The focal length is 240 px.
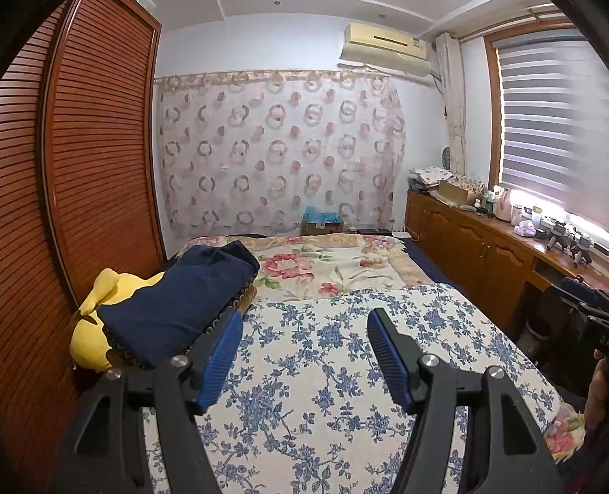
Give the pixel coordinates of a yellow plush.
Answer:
[98, 323]

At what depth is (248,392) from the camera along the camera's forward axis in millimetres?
300

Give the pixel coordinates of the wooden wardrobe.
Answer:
(91, 164)

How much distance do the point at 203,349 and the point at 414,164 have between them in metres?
2.557

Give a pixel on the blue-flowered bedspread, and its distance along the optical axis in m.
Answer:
(328, 381), 0.324 m

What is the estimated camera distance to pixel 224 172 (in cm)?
199.6

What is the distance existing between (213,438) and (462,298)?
598mm

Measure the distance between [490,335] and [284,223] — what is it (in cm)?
200.3

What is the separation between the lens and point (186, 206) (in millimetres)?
2045

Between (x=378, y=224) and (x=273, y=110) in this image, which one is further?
(x=378, y=224)

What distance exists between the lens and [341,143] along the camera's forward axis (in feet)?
6.699

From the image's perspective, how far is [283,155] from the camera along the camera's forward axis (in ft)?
6.663

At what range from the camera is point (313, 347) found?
392 millimetres

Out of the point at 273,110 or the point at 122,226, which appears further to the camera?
the point at 273,110

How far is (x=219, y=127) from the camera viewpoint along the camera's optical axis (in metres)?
1.837

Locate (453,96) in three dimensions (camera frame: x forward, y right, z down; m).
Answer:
(1.608, 1.386, -1.408)

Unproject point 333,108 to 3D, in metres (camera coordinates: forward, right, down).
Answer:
(1.906, 0.256, -1.247)

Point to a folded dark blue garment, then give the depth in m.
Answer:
[177, 302], 0.324 m

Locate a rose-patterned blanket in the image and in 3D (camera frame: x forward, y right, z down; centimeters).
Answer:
[328,263], at (129.5, 12.9, 8.9)

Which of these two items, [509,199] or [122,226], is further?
[509,199]

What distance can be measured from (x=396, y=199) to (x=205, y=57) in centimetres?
233.4

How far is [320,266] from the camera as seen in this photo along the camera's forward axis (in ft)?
4.143
